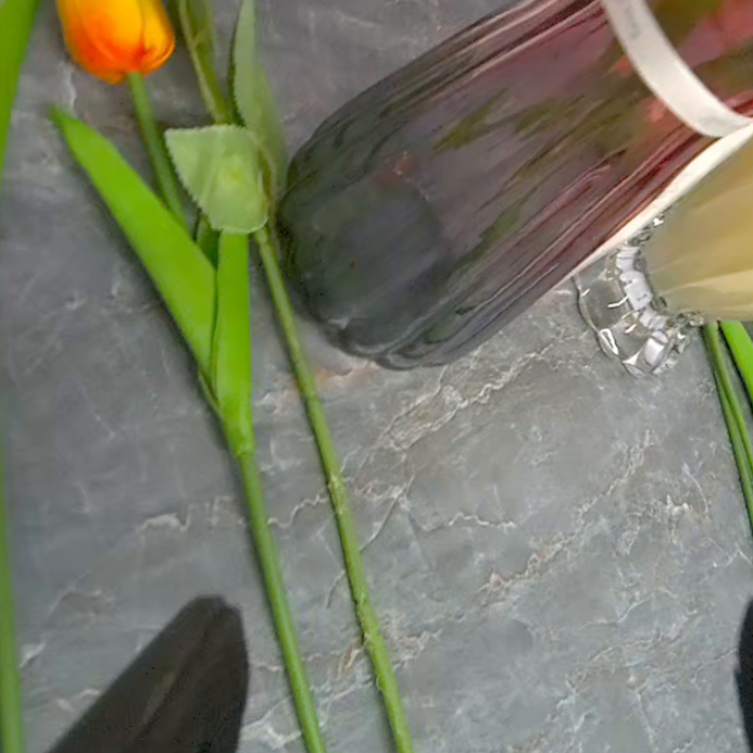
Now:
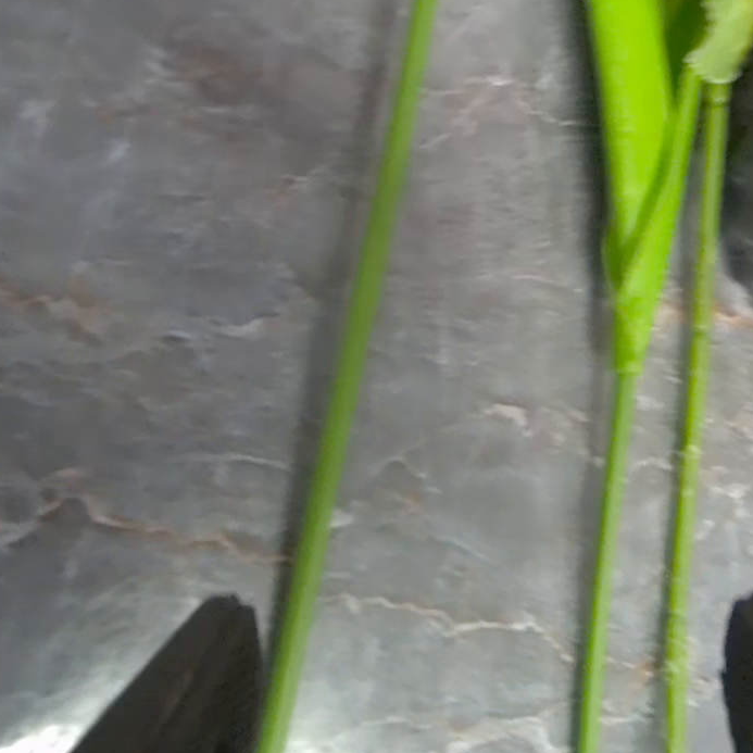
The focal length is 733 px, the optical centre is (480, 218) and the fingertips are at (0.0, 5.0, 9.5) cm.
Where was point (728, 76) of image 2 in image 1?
[261, 222]
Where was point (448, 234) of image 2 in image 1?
[65, 423]
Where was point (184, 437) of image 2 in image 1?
out of view
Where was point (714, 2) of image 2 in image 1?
[198, 196]
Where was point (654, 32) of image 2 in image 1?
[178, 223]
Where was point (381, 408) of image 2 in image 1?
[45, 562]
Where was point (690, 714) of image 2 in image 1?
[406, 666]
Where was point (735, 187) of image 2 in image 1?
[306, 287]
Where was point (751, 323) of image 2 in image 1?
[366, 371]
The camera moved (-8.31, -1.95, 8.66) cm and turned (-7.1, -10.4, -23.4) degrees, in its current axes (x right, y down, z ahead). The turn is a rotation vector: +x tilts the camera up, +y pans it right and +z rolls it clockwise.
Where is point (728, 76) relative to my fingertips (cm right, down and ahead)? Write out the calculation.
Match in image 1: (261, 222)
Lens distortion: small
Corrected for the turn = (261, 222) rotated by (7.1, 10.4, 23.4) degrees = (429, 75)
Parallax in x = 429 - 728 = -299 px
Pixels from centre = 429 - 480 = -51 px
Depth = (focal length · move right - pixels from centre · move ahead) / parallax = (733 · (-8.31) - (-51) · 8.66) / (-299) = (-6091.23 - (-441.66)) / (-299) = -5649.57 / (-299) = 18.9 cm
Right of the camera ≈ 6.4 cm
Down from the camera ≈ -3.4 cm
Offset = (right, down, depth) - fingertips = (6.4, -3.4, 18.9) - (0.0, 5.0, 9.5) = (6.4, -8.4, 9.4) cm
Would the fingertips close on that exact spot? no
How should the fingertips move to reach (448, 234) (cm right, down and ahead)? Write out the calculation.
Match in image 1: (65, 423)
Lens distortion: small
Corrected for the turn = (65, 423) rotated by (7.1, 10.4, 23.4) degrees = (203, 180)
Parallax in x = 203 - 448 = -245 px
Pixels from centre = 203 - 480 = -277 px
Depth = (focal length · move right - pixels from centre · move ahead) / parallax = (733 · (-8.31) - (-277) · 8.66) / (-245) = (-6091.23 - (-2398.82)) / (-245) = -3692.41 / (-245) = 15.1 cm
Right of the camera = (x - centre x) · depth / focal length = (448 - 480) · 15.1 / 733 = -0.7 cm
Down from the camera = (y - centre y) · depth / focal length = (234 - 218) · 15.1 / 733 = 0.3 cm
Offset = (right, down, depth) - fingertips = (-0.7, 0.3, 15.1) - (0.0, 5.0, 9.5) = (-0.7, -4.7, 5.6) cm
Would the fingertips close on that exact spot? no
